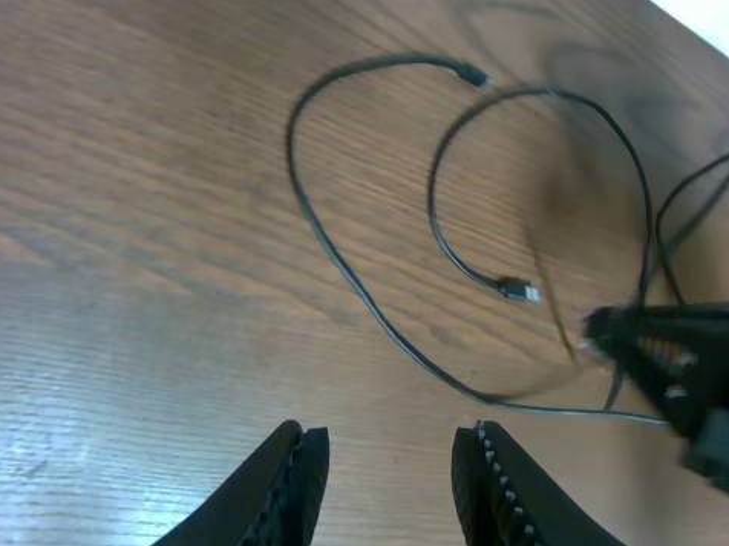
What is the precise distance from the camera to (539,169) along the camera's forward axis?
40.5 cm

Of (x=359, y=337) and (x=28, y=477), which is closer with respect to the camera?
(x=28, y=477)

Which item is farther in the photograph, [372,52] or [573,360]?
[573,360]

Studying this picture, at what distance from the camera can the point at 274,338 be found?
325 mm

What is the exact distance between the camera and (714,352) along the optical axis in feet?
0.757

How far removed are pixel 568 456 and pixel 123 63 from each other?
1.473 ft

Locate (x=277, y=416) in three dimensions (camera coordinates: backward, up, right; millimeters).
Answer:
(-328, -94, -56)

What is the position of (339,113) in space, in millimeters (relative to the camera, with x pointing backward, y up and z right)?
(-336, 107, -17)

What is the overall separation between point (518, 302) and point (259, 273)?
211mm

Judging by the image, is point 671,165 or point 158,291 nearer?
point 158,291

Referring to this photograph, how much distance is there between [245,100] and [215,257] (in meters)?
0.099

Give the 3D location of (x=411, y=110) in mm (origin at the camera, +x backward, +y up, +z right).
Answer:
(-357, 117, 34)

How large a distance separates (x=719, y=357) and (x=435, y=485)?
0.226m

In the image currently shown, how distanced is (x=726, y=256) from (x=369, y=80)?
17.22 inches

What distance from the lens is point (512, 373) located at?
0.403 meters

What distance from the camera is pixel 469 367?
38.5 centimetres

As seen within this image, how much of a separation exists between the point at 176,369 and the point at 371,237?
0.492 feet

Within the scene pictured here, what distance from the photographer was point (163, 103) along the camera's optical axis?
0.964 ft

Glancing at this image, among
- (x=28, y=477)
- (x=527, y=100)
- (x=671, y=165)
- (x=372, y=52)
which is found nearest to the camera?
(x=28, y=477)

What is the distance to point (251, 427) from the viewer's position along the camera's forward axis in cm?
32.2

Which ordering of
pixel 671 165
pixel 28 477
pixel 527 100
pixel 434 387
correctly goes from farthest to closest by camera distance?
pixel 671 165 → pixel 527 100 → pixel 434 387 → pixel 28 477

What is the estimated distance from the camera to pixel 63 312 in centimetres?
27.9

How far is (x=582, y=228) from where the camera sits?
42.8 cm
